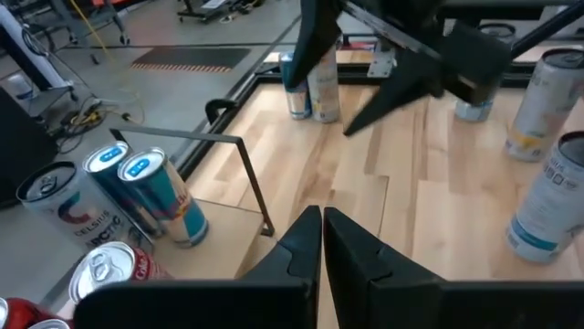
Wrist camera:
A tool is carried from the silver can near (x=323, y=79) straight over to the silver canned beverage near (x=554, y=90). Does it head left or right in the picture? Right
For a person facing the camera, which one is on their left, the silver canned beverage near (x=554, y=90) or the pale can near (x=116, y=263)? The silver canned beverage
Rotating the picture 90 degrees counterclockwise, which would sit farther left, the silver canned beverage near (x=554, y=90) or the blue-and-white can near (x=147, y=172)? The silver canned beverage
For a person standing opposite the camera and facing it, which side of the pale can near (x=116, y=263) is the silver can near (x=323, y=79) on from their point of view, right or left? Left
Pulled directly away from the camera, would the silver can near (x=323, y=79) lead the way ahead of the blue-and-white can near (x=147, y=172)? Yes
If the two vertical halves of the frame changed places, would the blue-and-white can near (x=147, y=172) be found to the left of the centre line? No
